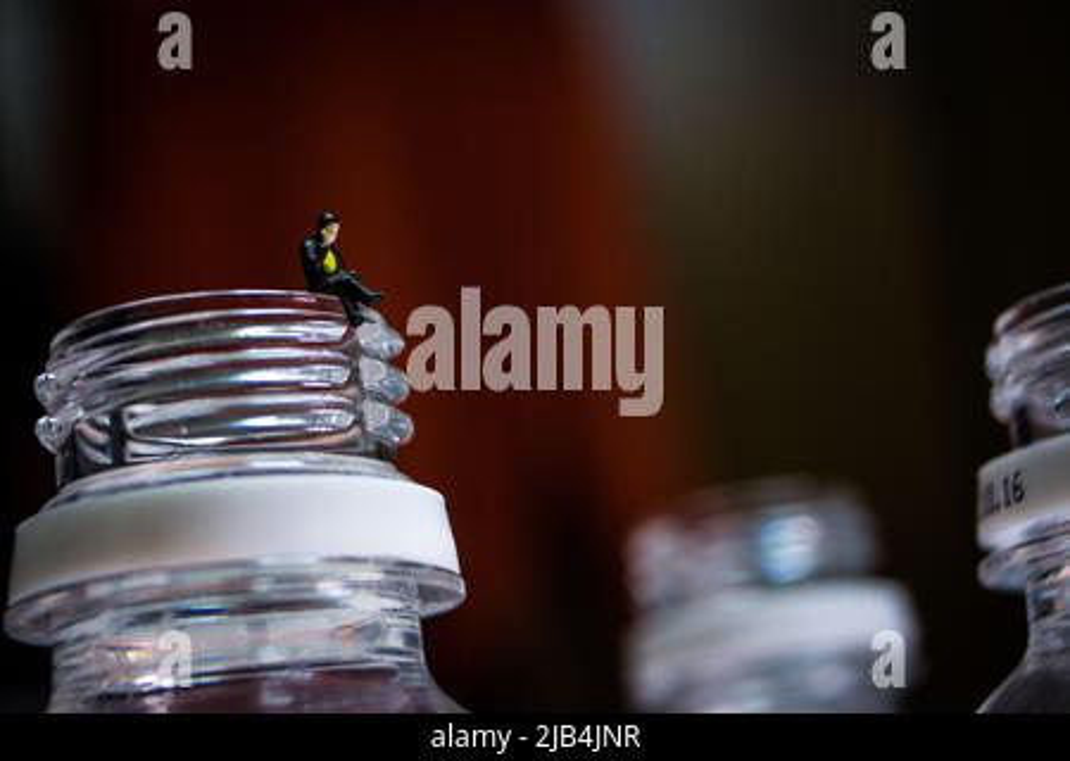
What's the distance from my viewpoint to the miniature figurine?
Roughly 0.185 metres.
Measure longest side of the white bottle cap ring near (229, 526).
Best guess, 0.025 metres.
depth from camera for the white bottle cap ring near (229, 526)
Roughly 0.172 metres.
